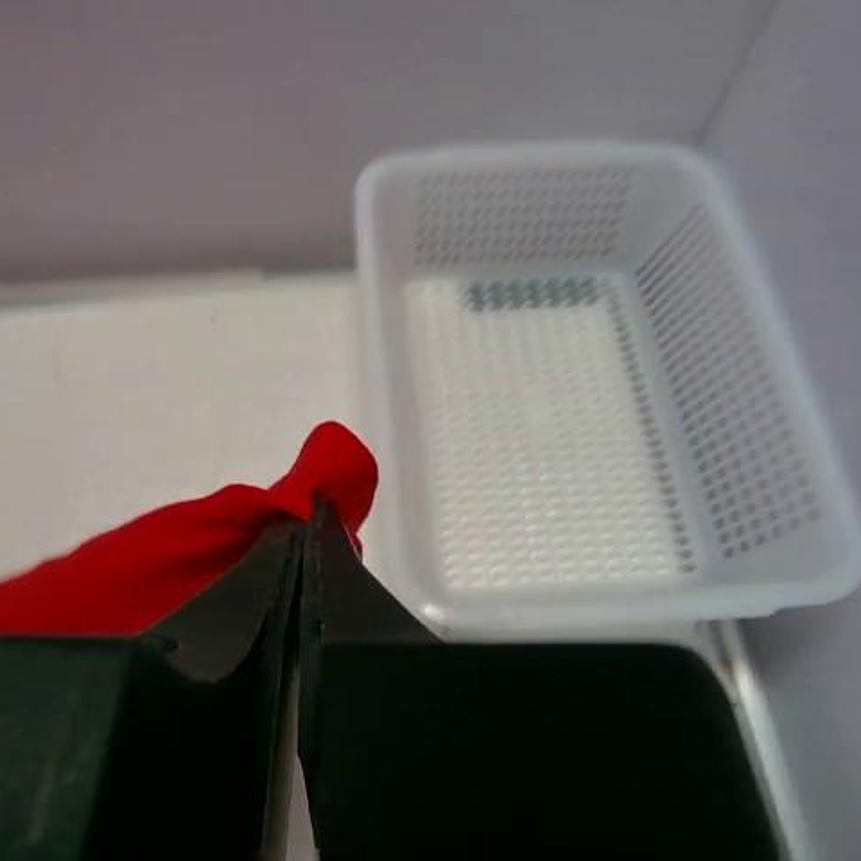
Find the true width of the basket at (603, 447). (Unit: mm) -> I'd put it at 268 mm.
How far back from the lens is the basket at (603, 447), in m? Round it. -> That's 0.53 m.
